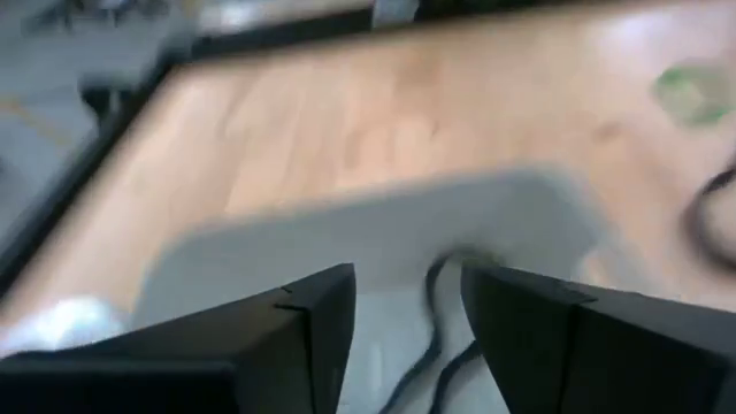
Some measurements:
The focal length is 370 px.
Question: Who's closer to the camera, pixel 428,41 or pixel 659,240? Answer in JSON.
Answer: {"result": "pixel 659,240"}

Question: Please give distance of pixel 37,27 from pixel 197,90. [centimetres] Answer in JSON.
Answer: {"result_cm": 431.9}

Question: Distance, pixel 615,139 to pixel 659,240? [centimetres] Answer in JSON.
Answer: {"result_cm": 9.1}

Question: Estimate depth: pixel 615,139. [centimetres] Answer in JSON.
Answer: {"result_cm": 27.3}

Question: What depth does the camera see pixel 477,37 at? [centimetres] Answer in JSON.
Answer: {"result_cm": 40.6}

